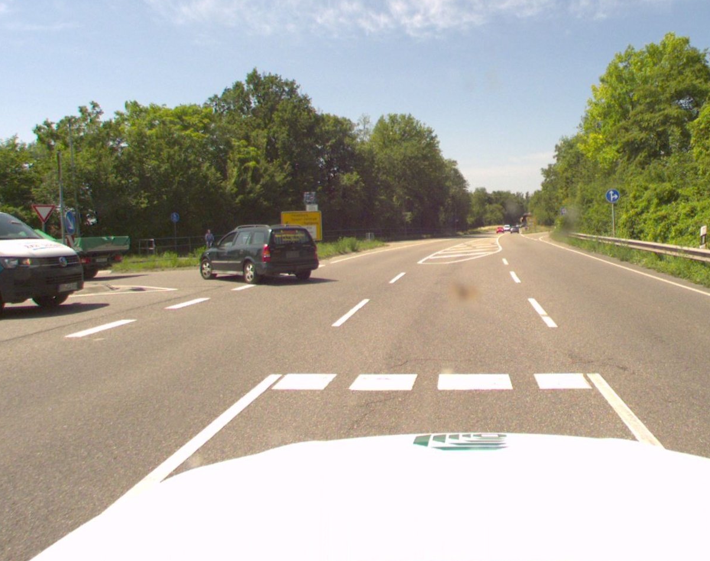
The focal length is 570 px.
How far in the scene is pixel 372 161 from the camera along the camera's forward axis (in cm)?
6570

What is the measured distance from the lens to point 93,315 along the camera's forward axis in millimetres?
10628

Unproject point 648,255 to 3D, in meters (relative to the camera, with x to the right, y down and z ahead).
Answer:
(9.54, -0.73, 17.35)

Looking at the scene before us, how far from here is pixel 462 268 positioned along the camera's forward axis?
18294 millimetres

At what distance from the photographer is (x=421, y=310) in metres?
9.69

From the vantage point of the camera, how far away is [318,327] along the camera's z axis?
857 centimetres

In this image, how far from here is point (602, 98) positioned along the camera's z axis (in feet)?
108

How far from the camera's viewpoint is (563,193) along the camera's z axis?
5310cm

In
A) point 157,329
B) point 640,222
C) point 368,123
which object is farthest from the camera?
point 368,123

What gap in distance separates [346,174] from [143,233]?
25.1 m

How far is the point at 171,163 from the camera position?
40.0 meters

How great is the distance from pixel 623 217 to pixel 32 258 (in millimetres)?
22323

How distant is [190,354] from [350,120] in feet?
200

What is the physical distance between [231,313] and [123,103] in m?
41.3

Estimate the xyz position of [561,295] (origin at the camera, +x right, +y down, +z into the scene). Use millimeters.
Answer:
(4100, 307, 10915)

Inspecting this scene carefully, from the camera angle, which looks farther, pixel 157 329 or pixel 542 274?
pixel 542 274

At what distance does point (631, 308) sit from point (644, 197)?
59.5 ft

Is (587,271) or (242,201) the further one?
(242,201)

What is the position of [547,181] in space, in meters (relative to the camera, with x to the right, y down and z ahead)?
(22.38, -11.23, 62.82)

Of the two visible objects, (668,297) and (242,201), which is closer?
(668,297)

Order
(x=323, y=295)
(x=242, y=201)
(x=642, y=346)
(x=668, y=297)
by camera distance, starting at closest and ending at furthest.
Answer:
(x=642, y=346), (x=668, y=297), (x=323, y=295), (x=242, y=201)

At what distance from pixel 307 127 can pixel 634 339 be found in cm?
4721

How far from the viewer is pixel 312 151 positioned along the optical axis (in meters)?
55.5
